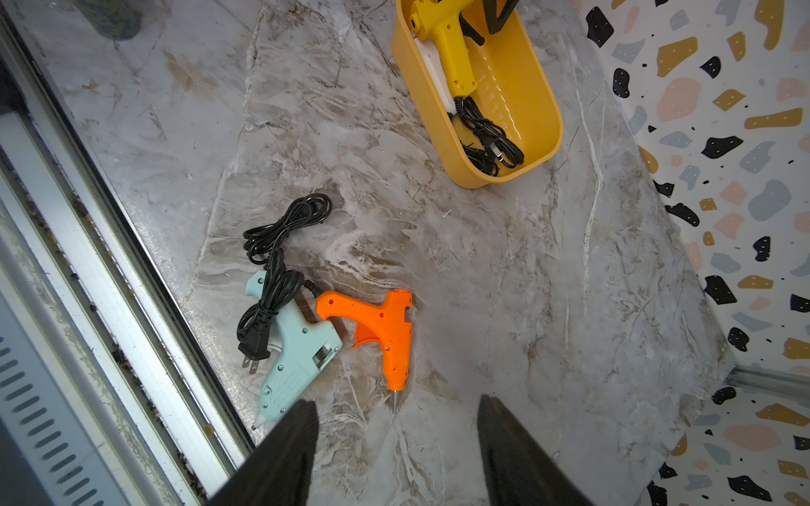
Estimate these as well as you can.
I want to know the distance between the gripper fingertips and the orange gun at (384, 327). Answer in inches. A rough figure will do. 9
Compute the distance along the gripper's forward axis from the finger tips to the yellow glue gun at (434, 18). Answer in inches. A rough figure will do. 13
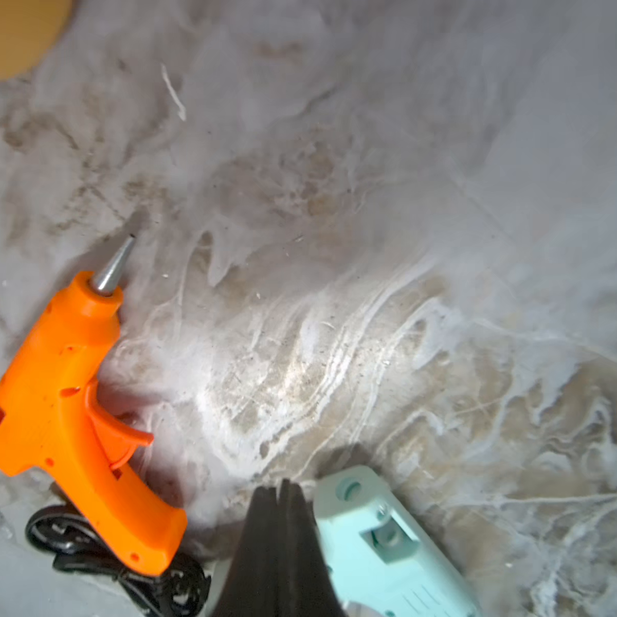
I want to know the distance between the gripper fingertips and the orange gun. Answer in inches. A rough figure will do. 4
